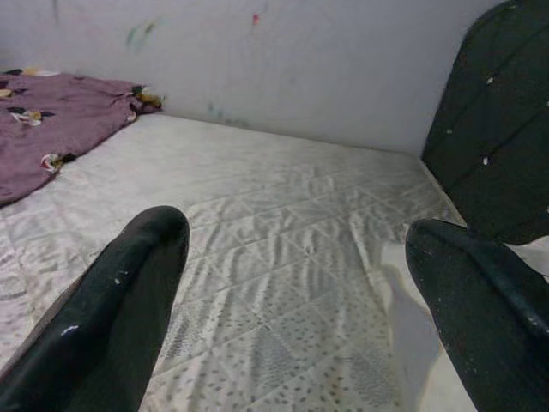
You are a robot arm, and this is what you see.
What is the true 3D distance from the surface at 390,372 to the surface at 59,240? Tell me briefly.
Just about 636 millimeters.

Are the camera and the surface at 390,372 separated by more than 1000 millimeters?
No.

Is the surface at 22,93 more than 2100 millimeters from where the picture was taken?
No.

